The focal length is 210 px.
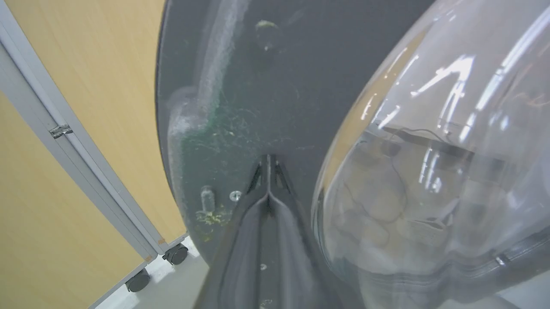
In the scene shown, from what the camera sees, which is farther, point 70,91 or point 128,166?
point 128,166

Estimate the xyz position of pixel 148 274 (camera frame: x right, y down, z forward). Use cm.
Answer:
(-41.5, 41.9, 68.8)

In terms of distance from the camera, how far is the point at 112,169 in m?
0.507

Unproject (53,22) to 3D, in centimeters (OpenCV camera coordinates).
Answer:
(-41.0, -23.8, 36.2)

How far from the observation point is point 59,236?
469mm

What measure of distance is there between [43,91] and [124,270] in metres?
0.525

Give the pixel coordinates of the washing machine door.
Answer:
(435, 171)

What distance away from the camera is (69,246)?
488mm

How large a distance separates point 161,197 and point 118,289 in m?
0.337

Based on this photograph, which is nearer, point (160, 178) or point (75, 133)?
point (75, 133)

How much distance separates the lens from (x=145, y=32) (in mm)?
461

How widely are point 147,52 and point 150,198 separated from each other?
0.388m

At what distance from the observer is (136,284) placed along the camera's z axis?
0.645 metres

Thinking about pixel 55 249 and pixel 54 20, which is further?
pixel 55 249

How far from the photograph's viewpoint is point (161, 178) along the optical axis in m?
0.594

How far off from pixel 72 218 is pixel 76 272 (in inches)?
6.45

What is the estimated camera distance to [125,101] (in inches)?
18.91

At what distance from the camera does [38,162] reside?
408 millimetres
